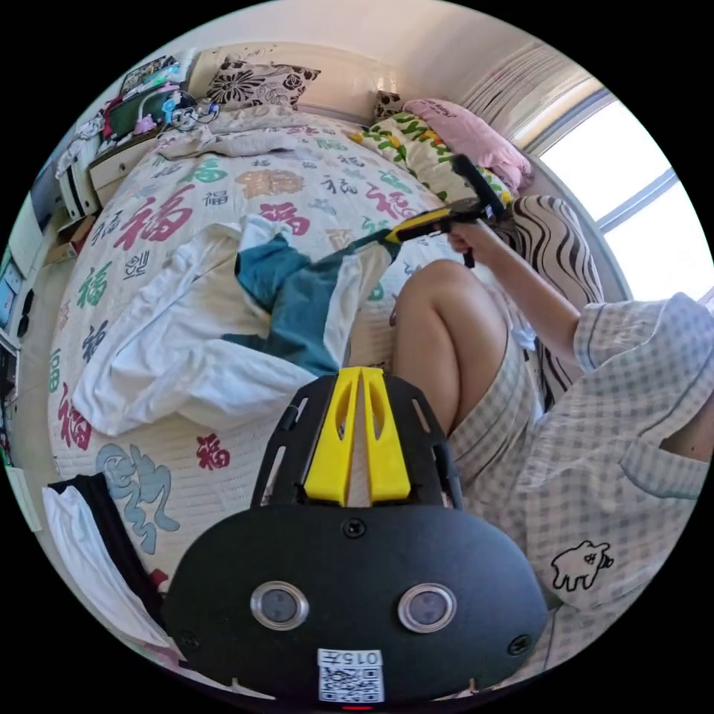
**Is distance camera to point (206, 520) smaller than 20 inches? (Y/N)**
Y

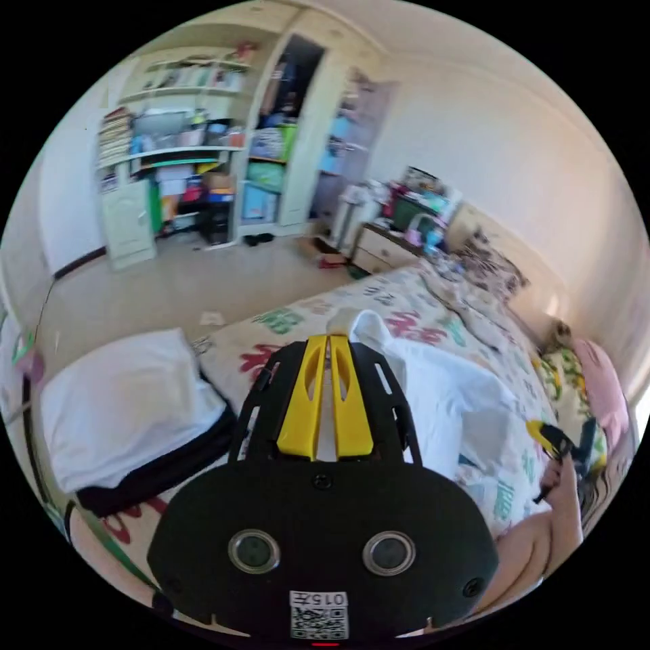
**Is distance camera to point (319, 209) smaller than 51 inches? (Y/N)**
N

